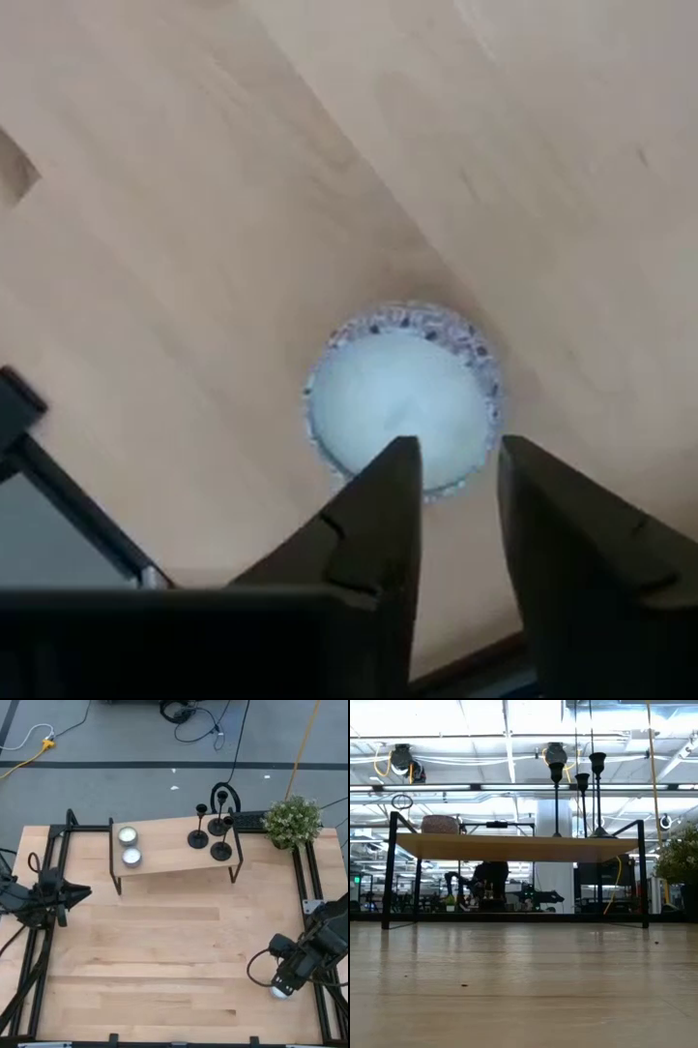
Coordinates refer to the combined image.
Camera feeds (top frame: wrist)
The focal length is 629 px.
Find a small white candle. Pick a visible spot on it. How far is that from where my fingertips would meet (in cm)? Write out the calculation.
Where the fingertips would meet: pixel (455, 457), depth: about 10.9 cm
Small white candle: pixel (402, 404), depth: about 18.7 cm
Ahead = object depth - fingertip depth = 18.7 - 10.9 = 7.8 cm
Right of the fingertips: about -0.8 cm
Down from the fingertips: about -0.3 cm
Total distance = sqrt(ahead^2 + right^2 + down^2) = sqrt(7.8^2 + (-0.8)^2 + (-0.3)^2) = 7.8 cm
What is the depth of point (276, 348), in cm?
22.6
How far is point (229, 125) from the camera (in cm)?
20.0
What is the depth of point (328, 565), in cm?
6.2
